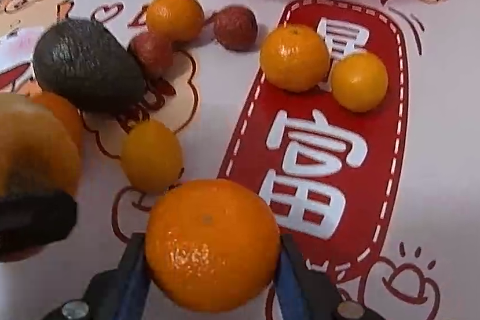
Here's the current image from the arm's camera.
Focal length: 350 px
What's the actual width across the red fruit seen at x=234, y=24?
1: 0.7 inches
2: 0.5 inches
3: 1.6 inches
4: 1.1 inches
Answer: 4: 1.1 inches
